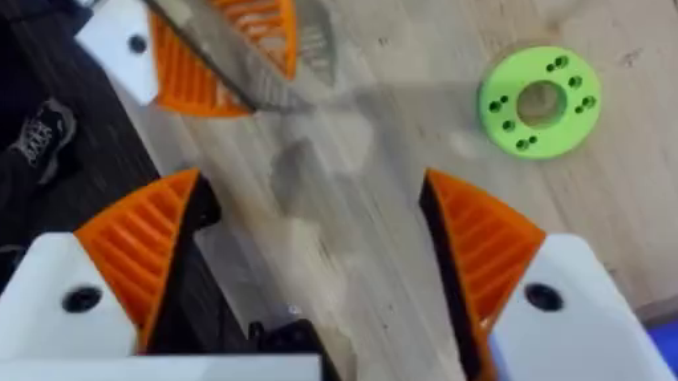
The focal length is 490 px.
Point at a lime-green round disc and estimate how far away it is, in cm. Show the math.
Position in the image: (539, 104)
Opposite edges: (501, 63), (579, 141)
Apparent span = √((579 - 501)² + (141 - 63)²) = 110 px
Actual span ≈ 8.7 cm
Distance = focal length · actual span / apparent span = 490 · 8.7 / 110 = 38.8 cm
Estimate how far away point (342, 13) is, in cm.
41.1
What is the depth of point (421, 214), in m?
0.436
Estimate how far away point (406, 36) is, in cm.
40.6
